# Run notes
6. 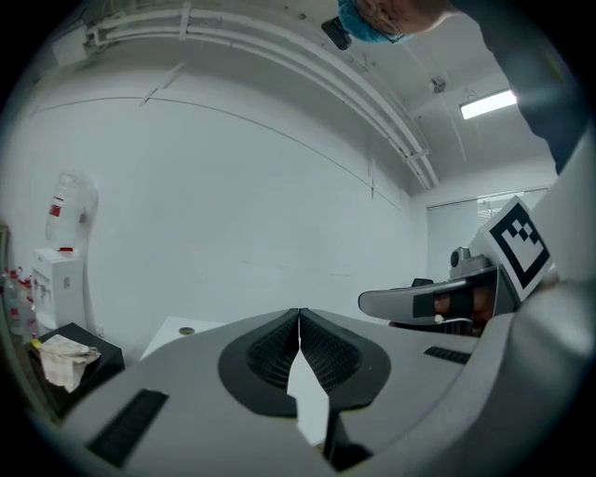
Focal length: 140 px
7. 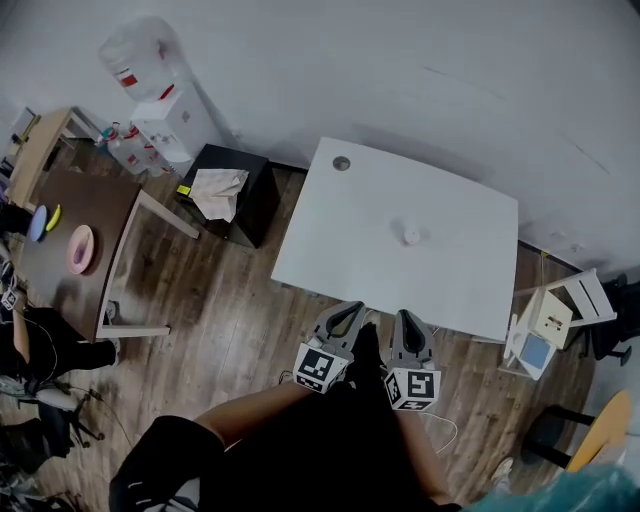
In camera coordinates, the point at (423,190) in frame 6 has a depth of 1958 millimeters.
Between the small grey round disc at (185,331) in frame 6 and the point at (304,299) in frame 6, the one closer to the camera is the small grey round disc at (185,331) in frame 6.
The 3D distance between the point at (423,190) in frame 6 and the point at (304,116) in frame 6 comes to 2351 millimeters.
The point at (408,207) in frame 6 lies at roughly 2046 millimeters from the camera.
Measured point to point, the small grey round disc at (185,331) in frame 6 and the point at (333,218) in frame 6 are 1235 millimeters apart.
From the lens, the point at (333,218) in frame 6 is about 1210 millimeters away.
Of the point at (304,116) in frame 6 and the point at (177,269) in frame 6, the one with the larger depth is the point at (304,116) in frame 6.
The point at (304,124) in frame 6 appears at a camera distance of 1150 millimeters.
